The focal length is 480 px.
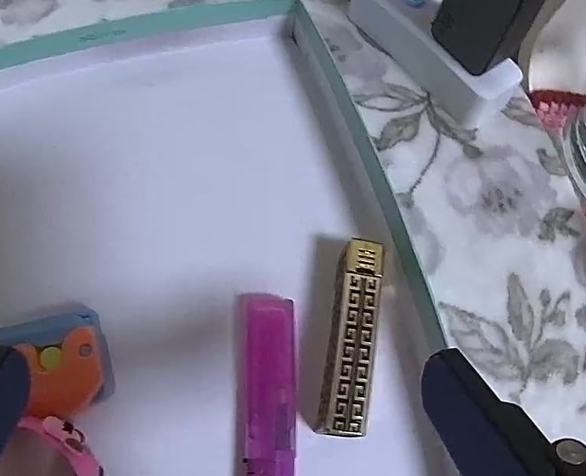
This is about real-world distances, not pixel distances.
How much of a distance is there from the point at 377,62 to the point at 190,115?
0.395 feet

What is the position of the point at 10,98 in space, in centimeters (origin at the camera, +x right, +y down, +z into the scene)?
(-16.2, -8.0, 23.1)

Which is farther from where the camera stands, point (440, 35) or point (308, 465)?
point (440, 35)

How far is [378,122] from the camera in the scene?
25.4 centimetres

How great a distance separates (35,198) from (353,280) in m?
0.16

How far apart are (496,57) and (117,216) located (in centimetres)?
21.1

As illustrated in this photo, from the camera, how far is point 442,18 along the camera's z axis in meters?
0.23

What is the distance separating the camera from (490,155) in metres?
0.25

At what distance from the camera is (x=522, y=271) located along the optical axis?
22.6cm

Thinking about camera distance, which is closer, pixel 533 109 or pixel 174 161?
pixel 174 161

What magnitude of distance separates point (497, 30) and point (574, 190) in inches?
4.40

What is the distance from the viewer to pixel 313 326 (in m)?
0.20

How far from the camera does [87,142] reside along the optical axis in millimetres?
225

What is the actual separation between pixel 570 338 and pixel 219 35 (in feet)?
0.84

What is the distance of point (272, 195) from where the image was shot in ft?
0.73

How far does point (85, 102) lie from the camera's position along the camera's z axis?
9.24 inches

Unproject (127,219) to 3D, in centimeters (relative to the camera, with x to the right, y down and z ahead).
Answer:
(-7.6, -0.8, 21.0)

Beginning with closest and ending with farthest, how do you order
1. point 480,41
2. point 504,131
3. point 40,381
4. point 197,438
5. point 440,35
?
point 40,381, point 197,438, point 480,41, point 440,35, point 504,131

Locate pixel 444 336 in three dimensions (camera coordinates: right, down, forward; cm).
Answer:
(5.9, 3.8, 17.5)

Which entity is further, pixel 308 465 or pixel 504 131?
pixel 504 131

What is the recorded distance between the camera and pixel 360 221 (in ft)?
0.73

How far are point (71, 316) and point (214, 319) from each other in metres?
0.06

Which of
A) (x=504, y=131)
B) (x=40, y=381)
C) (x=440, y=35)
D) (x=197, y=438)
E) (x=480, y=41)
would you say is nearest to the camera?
(x=40, y=381)
